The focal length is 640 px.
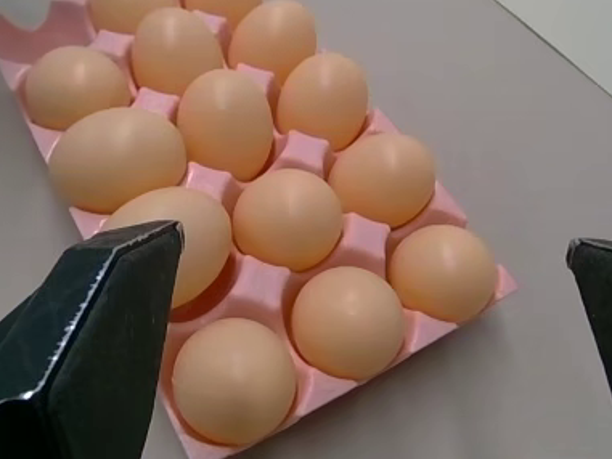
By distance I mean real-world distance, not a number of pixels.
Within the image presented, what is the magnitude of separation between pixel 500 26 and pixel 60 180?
0.939 ft

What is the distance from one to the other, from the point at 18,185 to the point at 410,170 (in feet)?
0.546

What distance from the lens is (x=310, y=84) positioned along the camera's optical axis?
271 mm

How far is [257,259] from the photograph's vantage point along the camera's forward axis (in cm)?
23.0

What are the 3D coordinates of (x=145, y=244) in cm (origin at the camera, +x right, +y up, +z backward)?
(-2.1, -0.2, -8.5)

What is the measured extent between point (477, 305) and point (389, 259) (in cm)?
3.9

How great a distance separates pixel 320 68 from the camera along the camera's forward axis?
0.902ft

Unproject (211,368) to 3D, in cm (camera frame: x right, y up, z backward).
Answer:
(-2.8, -4.2, -19.4)

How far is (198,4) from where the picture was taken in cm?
31.7

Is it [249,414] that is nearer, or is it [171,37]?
[249,414]

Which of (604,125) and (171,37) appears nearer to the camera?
(171,37)

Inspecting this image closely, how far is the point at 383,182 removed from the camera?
0.246 metres

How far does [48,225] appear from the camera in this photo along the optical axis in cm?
26.7

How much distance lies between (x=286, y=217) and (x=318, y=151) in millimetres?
48

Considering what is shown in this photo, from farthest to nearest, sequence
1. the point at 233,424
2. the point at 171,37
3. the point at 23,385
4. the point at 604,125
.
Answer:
the point at 604,125
the point at 171,37
the point at 233,424
the point at 23,385

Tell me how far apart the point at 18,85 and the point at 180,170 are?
0.282 feet

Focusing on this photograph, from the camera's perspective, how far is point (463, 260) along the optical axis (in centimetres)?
22.8

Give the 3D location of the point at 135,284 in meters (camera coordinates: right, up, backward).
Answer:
(-0.021, -0.007, -0.079)

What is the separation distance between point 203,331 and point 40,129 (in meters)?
0.114

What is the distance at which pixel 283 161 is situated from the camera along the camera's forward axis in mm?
257

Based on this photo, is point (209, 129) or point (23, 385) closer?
point (23, 385)

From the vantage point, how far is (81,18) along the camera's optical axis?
11.97 inches

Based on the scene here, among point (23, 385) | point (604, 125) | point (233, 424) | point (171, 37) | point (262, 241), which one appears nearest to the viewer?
point (23, 385)
